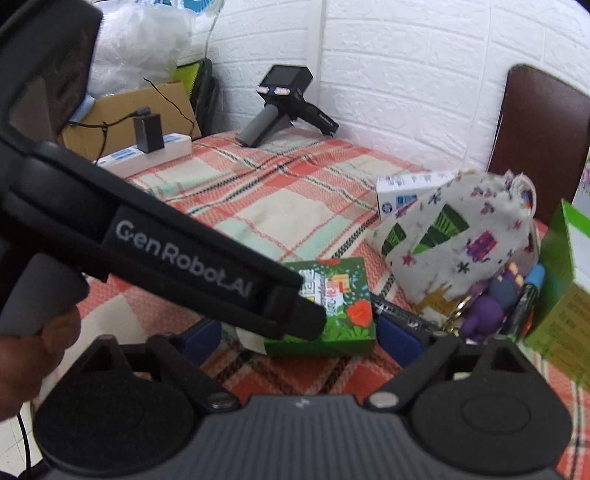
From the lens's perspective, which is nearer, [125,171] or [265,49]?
[125,171]

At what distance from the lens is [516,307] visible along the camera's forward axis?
14.6cm

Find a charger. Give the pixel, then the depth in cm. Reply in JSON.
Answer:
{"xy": [148, 148], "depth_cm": 32.3}

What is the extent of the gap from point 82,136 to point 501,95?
74.3 cm

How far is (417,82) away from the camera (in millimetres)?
386

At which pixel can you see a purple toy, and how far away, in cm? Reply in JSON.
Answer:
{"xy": [490, 307], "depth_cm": 15.1}

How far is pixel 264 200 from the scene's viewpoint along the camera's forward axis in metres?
0.287

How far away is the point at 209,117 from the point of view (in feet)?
2.053

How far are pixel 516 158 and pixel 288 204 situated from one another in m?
0.382

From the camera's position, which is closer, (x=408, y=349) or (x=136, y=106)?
(x=408, y=349)

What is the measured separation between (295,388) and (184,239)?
4.33 inches

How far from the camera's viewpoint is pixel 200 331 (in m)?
0.105

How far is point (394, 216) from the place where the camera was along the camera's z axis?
0.212 m

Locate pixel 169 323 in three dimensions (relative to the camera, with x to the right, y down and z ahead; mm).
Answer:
(-88, 44, 162)

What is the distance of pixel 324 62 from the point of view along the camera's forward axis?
46.3 centimetres

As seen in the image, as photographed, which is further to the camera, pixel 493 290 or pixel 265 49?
pixel 265 49

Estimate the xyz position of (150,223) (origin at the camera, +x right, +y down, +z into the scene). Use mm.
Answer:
(-34, -7, 55)

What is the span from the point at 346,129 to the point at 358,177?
224 millimetres

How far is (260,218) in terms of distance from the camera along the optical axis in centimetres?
25.9
